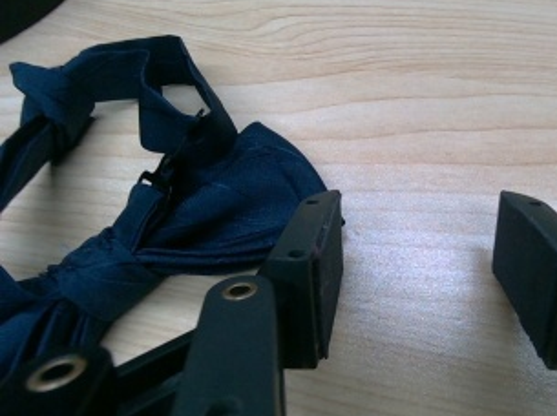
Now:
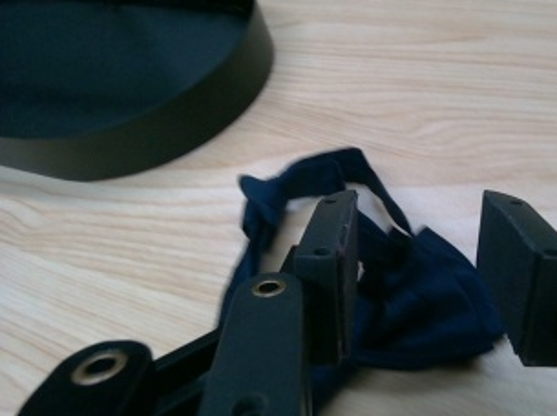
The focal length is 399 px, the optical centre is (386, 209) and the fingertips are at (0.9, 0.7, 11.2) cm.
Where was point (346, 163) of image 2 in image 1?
[160, 55]
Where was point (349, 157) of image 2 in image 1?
[165, 48]
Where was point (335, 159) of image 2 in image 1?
[144, 48]
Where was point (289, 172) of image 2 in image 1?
[79, 58]
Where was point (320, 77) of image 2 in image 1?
out of view
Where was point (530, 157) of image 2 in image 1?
[380, 50]
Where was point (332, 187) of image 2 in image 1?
[147, 85]
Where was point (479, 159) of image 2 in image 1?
[325, 54]
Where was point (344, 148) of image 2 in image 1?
[158, 36]
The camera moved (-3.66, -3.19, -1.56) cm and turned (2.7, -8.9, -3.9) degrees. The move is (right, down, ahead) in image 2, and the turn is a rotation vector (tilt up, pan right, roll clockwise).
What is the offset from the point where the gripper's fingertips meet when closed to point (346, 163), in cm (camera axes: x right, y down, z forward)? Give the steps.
Same point in image 1: (160, 55)
Lens distortion: small
With the camera's turn undone = (160, 55) rotated by (-2.7, 8.9, 3.9) degrees = (248, 74)
Parallax in x = 248 - 346 = -98 px
Pixels from centre = 248 - 386 = -138 px
Depth = (focal length · move right - pixels from centre · move ahead) / parallax = (399 · (-3.66) - (-138) · (-1.56)) / (-98) = (-1460.34 - 215.28) / (-98) = -1675.62 / (-98) = 17.1 cm
Right of the camera = (x - centre x) · depth / focal length = (346 - 386) · 17.1 / 399 = -1.7 cm
Down from the camera = (y - centre y) · depth / focal length = (163 - 209) · 17.1 / 399 = -2.0 cm
From the fingertips = (right, down, depth) - fingertips = (-1.7, -2.0, 17.1) - (0.9, 0.7, 11.2) = (-2.6, -2.7, 5.9) cm
Would closing now pinch that exact spot? no
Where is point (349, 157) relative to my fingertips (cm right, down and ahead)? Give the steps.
Same point in image 1: (165, 48)
Lens distortion: small
With the camera's turn undone = (165, 48) rotated by (-2.7, 8.9, 3.9) degrees = (253, 68)
Parallax in x = 253 - 349 = -96 px
Pixels from centre = 253 - 386 = -133 px
Depth = (focal length · move right - pixels from centre · move ahead) / parallax = (399 · (-3.66) - (-133) · (-1.56)) / (-96) = (-1460.34 - 207.48) / (-96) = -1667.82 / (-96) = 17.4 cm
Right of the camera = (x - centre x) · depth / focal length = (349 - 386) · 17.4 / 399 = -1.6 cm
Down from the camera = (y - centre y) · depth / focal length = (157 - 209) · 17.4 / 399 = -2.3 cm
From the fingertips = (right, down, depth) - fingertips = (-1.6, -2.3, 17.4) - (0.9, 0.7, 11.2) = (-2.5, -3.0, 6.2) cm
Would closing now pinch that exact spot? no
